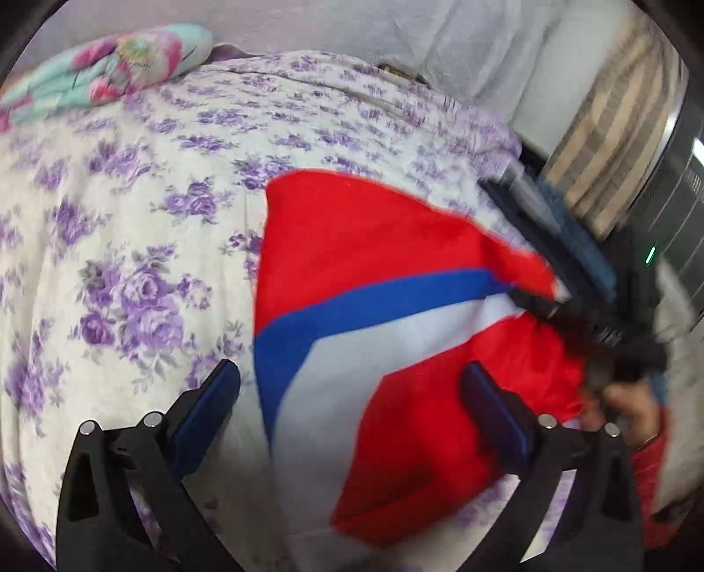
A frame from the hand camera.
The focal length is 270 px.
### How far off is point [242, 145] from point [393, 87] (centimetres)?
55.1 centimetres

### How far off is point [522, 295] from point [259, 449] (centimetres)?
17.1 centimetres

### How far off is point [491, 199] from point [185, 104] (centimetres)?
51.9 centimetres

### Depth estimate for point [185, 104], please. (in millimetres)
264 millimetres

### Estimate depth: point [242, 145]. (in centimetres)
22.4 centimetres

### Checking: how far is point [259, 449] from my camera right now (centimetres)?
8.1 centimetres

